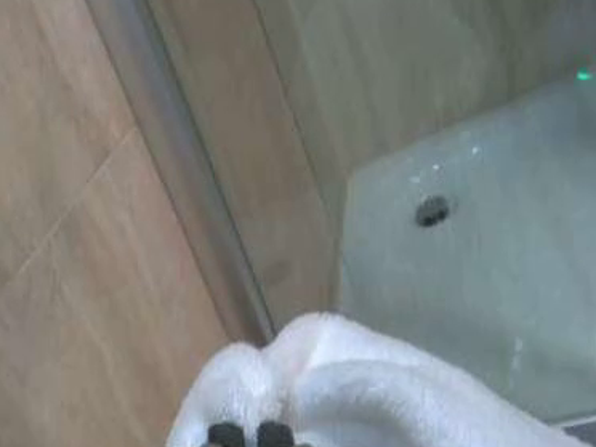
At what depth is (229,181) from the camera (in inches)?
20.39

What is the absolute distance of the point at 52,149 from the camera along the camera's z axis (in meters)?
0.368

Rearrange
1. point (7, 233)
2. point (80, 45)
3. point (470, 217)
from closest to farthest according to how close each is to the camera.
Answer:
point (7, 233) → point (80, 45) → point (470, 217)

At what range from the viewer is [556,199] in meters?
0.499

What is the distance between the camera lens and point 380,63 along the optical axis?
0.474m

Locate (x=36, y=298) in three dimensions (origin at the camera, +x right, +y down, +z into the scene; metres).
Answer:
(-0.172, 0.037, 0.321)

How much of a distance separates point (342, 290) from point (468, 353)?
137mm

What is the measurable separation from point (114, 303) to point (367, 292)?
0.264 metres

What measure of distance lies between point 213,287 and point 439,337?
0.772 ft

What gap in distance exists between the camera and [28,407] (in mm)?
296

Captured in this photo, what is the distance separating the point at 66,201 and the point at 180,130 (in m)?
0.146

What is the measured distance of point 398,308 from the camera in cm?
55.2

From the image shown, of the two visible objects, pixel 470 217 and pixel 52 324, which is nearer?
pixel 52 324

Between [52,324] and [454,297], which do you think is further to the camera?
[454,297]

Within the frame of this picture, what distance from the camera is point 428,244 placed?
52.5 cm

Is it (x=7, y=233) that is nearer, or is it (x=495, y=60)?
(x=7, y=233)

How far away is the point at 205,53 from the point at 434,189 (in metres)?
0.231

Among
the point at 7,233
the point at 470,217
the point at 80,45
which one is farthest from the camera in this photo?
the point at 470,217

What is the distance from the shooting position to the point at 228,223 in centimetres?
52.3

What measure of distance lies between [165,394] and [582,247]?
0.386 meters

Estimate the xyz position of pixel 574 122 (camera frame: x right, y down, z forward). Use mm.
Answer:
(225, -61, 474)

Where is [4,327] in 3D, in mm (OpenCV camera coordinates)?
(-178, 47, 292)

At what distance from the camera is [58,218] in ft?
1.175
